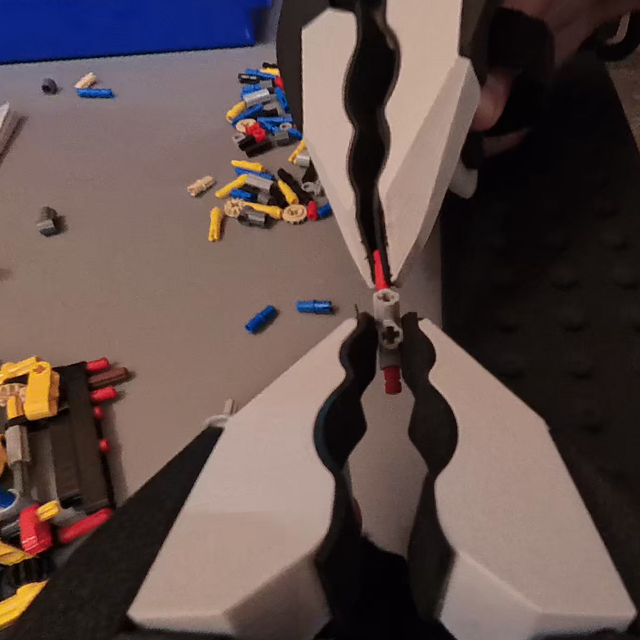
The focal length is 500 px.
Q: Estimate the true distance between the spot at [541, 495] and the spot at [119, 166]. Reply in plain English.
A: About 31.7 cm.
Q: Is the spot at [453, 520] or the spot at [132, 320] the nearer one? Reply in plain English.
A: The spot at [453, 520] is the nearer one.
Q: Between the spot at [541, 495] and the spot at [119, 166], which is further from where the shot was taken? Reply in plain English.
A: I'd go with the spot at [119, 166].
